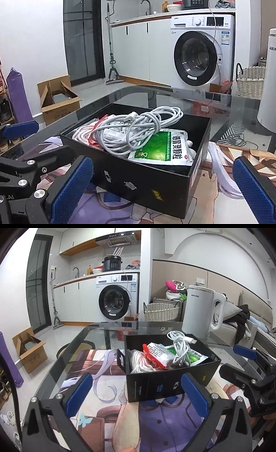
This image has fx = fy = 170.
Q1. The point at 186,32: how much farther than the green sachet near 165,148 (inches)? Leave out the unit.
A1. 43

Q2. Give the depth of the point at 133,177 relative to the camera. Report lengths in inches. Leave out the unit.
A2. 6

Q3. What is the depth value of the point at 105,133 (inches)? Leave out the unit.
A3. 8

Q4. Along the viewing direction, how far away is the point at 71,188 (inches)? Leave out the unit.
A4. 3

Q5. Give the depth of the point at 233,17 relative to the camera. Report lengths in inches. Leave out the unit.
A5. 40

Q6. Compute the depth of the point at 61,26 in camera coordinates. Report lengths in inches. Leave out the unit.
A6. 53

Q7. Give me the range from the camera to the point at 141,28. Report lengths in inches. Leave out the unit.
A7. 74

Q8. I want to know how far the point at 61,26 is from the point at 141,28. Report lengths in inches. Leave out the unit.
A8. 38

